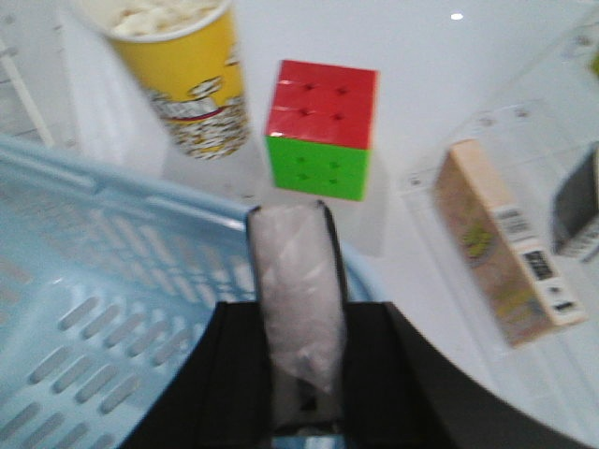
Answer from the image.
> Pixel (265, 412) is how far from the camera (meters)?
0.08
> Pixel (414, 157) is how far from the camera (meters)?
0.47
> Pixel (212, 224) is how far from the camera (meters)?
0.24
> Pixel (555, 310) is how far from the camera (meters)?
0.31
> Pixel (219, 215) is how far from the camera (meters)?
0.24
> Pixel (407, 218) is how far from the camera (meters)?
0.44
